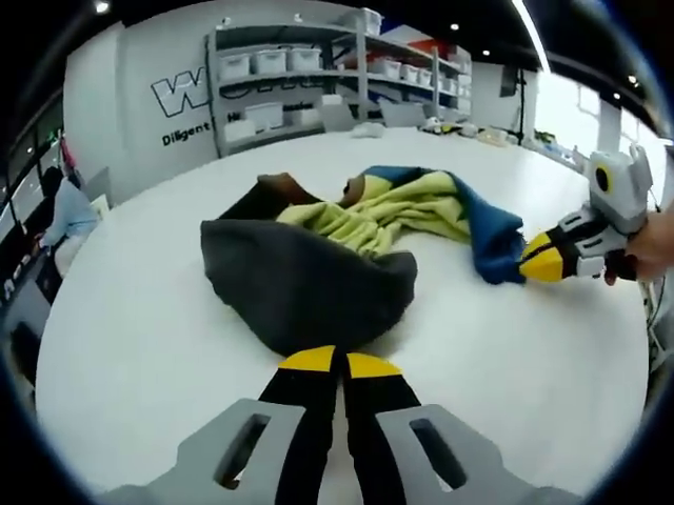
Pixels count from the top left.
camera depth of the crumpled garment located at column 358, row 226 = 0.6ft.
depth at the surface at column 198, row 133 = 5.7ft.
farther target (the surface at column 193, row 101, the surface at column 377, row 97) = The surface at column 377, row 97.
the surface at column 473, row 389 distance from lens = 0.3ft.
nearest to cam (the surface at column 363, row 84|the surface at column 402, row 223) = The surface at column 402, row 223.
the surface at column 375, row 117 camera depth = 7.7ft.
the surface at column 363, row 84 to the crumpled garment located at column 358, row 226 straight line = 8.1ft.
